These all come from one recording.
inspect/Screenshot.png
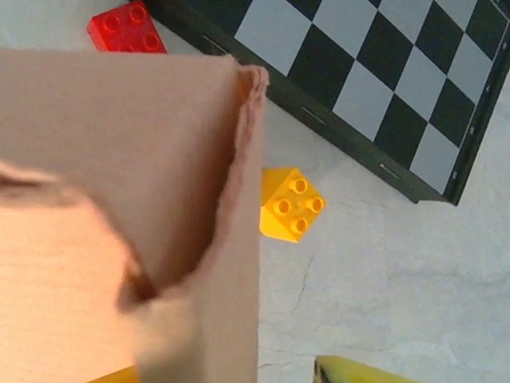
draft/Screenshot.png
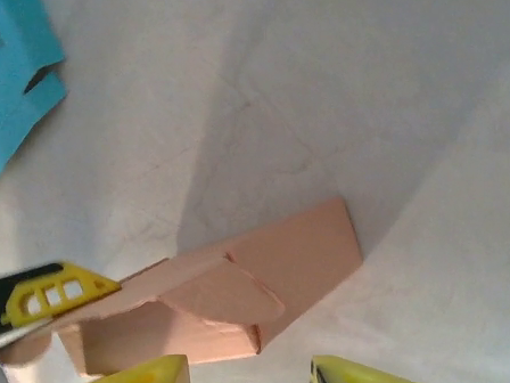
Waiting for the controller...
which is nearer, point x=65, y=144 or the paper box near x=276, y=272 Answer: The paper box near x=276, y=272.
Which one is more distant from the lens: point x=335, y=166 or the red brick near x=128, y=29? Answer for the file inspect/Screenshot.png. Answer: Point x=335, y=166.
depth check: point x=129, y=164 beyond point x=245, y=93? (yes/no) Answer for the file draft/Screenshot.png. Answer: Yes.
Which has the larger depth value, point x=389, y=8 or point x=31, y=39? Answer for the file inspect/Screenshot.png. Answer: Point x=389, y=8.
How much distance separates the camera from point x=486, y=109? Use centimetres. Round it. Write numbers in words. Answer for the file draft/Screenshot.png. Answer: Twenty centimetres.
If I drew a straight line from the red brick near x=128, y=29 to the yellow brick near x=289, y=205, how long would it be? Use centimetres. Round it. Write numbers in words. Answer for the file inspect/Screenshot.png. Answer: Thirteen centimetres.
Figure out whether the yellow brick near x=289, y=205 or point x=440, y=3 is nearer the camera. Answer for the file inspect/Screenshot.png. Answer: The yellow brick near x=289, y=205.
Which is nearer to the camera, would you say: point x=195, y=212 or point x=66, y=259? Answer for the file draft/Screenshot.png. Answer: Point x=195, y=212.
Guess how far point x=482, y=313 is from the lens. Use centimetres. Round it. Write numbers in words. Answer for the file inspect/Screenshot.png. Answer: Forty-four centimetres.
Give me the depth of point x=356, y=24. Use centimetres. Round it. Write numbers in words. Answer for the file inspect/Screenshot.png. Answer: Thirty centimetres.
